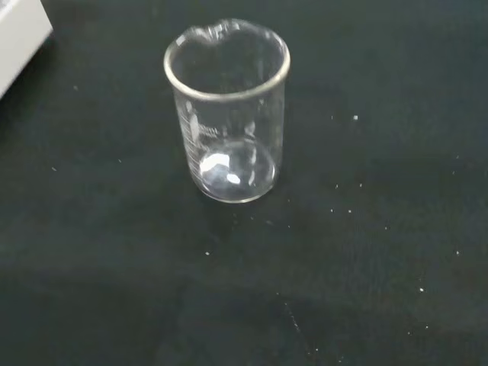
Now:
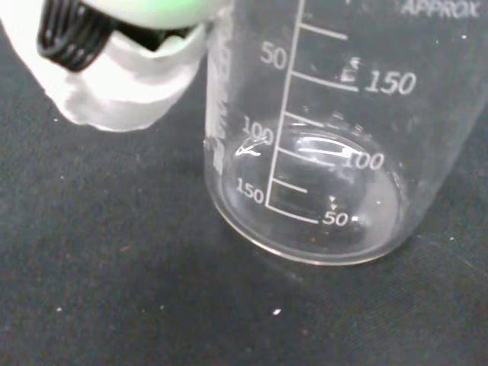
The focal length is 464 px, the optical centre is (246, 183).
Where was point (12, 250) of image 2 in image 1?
[101, 224]
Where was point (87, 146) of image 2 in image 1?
[132, 174]
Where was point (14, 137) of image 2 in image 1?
[99, 168]
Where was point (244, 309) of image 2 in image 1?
[194, 253]
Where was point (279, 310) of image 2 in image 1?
[208, 253]
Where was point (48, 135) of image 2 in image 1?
[114, 167]
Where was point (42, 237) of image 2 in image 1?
[113, 219]
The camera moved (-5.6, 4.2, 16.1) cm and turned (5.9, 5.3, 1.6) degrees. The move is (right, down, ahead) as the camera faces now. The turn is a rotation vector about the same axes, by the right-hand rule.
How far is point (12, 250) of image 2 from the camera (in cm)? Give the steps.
In image 1: (101, 224)
Lens distortion: small
Without the rotation = (101, 224) rotated by (-5.9, -5.3, -1.6) degrees = (52, 280)
Disparity in x = 52 - 12 = 40 px
Pixels from centre = 52 - 246 = -194 px
Depth = (focal length · move right - pixels from centre · move ahead) / disparity = (464 · (-5.6) - (-194) · 16.1) / 40 = (-2598.4 - (-3123.4)) / 40 = 525 / 40 = 13.1 cm
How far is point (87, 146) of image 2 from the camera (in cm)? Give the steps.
In image 1: (132, 174)
Lens distortion: small
Without the rotation = (132, 174) rotated by (-5.9, -5.3, -1.6) degrees = (85, 226)
Disparity in y = 226 - 146 = 80 px
Pixels from centre = 226 - 183 = 43 px
Depth = (focal length · move down - pixels from centre · move ahead) / disparity = (464 · 4.2 - 43 · 16.1) / 80 = (1948.8 - 692.3) / 80 = 1256.5 / 80 = 15.7 cm
